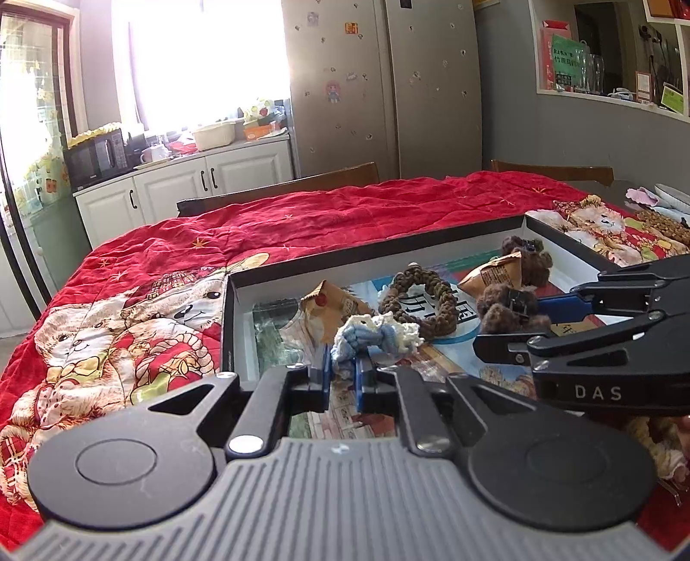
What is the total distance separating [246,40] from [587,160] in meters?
2.02

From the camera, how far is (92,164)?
1385 millimetres

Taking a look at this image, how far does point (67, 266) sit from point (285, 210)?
1912 millimetres

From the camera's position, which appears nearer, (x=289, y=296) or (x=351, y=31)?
(x=289, y=296)

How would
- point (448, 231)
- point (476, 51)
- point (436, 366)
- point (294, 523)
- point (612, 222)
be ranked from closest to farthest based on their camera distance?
point (294, 523)
point (436, 366)
point (448, 231)
point (612, 222)
point (476, 51)

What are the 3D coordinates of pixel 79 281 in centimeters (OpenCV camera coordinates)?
(-38.8, 1.0, 35.7)

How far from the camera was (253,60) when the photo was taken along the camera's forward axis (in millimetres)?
1695

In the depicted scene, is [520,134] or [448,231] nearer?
[448,231]

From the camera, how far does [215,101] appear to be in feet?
5.83

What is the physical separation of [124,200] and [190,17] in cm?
130.8

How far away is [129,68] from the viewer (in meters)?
1.49

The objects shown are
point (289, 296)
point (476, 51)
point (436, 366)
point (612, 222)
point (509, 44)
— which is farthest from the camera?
point (476, 51)

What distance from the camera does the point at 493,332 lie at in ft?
0.55

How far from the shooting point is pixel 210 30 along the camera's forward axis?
5.015 ft

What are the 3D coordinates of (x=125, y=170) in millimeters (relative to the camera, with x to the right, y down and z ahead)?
(-1229, -591, 1452)

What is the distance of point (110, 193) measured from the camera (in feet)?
4.81

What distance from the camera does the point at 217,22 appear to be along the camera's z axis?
4.948 feet

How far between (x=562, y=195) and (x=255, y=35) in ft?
6.72

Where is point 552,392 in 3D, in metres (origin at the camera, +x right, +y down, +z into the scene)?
(0.087, 0.049, 0.105)

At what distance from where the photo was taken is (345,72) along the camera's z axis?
3.794ft

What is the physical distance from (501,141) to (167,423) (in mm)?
1681

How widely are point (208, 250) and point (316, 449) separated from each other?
1.247 feet

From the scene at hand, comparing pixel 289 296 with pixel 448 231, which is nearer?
pixel 289 296
